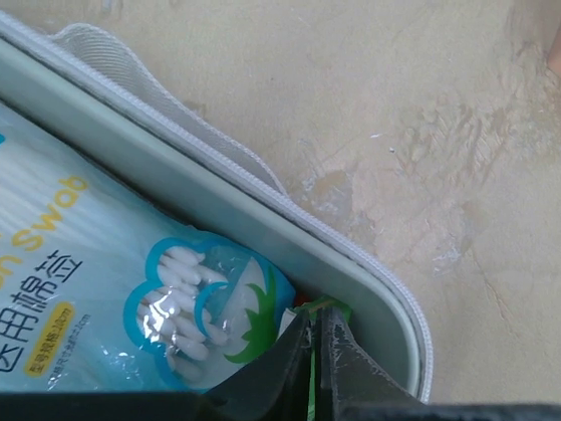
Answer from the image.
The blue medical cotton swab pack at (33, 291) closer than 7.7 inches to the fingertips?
Yes.
